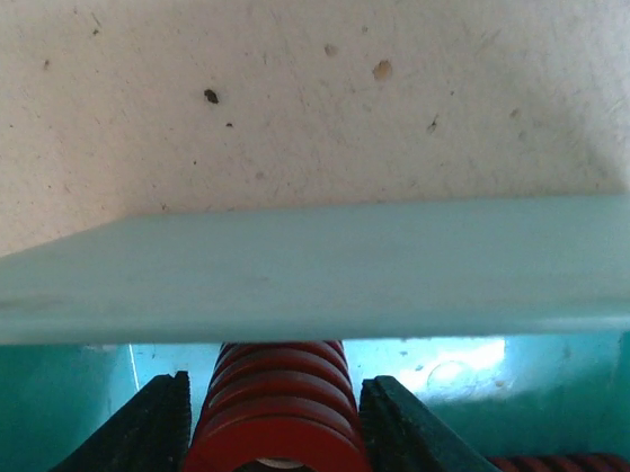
Measure how far the large red spring seen at (277,446) is from the gripper's fingertips.
(A) 17 millimetres
(B) 106 millimetres
(C) 57 millimetres
(D) 31 millimetres
=> D
